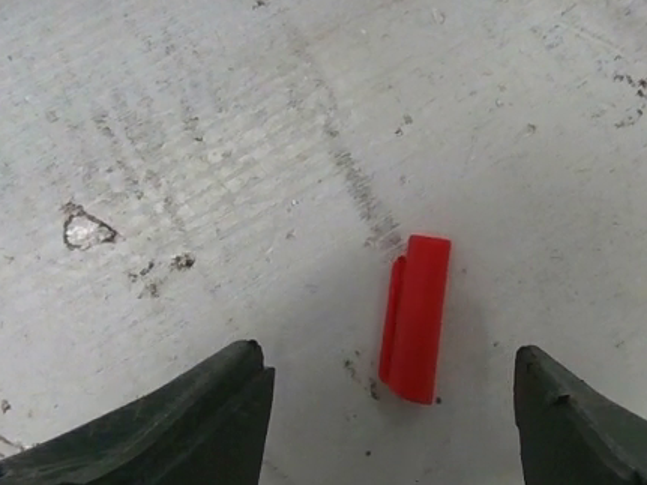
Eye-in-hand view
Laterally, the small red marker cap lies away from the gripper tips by 7mm to the right.
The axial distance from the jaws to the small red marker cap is 25mm.
